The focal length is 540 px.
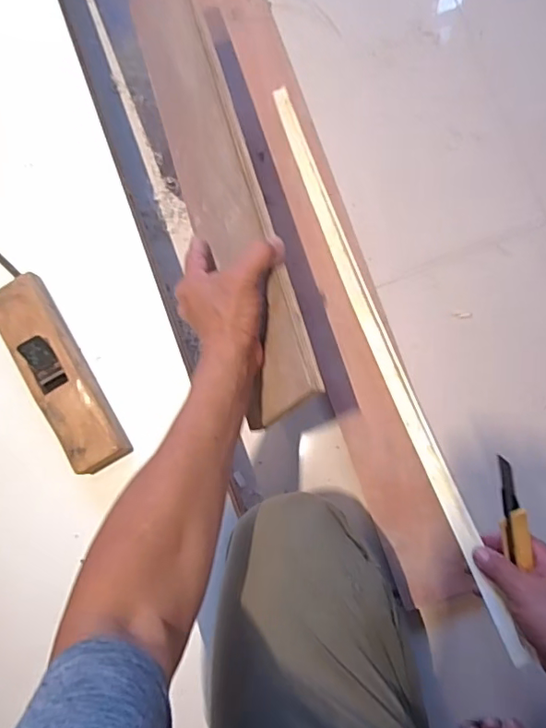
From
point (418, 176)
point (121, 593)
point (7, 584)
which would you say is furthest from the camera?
point (418, 176)

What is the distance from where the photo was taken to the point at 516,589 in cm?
45.3

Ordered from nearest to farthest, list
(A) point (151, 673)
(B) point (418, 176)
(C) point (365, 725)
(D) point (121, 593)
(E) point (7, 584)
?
(A) point (151, 673)
(D) point (121, 593)
(C) point (365, 725)
(E) point (7, 584)
(B) point (418, 176)

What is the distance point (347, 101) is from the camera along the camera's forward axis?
775 millimetres

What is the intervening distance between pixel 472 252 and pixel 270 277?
13.73 inches

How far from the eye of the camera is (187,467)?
1.357 feet

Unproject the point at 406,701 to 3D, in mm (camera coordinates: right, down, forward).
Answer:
(120, 305, 454)

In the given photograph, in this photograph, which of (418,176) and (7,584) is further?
(418,176)

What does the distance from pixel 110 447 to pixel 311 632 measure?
28.9 centimetres

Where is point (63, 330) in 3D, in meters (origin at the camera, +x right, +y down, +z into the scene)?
(-0.238, -0.036, 0.634)

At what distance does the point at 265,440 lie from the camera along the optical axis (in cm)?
71.4

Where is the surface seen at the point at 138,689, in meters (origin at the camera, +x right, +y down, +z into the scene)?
(-0.073, 0.179, 0.286)

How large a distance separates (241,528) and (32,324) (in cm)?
32.3

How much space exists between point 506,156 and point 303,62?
31.4 centimetres

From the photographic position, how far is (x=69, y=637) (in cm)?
33.7

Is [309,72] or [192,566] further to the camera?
[309,72]

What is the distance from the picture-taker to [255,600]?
47.1 cm

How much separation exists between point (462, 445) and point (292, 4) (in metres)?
0.675

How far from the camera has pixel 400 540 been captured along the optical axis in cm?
64.3

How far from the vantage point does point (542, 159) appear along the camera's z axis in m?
0.713

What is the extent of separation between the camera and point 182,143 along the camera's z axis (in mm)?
645

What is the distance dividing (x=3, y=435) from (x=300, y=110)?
56.6 centimetres

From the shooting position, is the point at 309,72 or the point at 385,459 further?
the point at 309,72
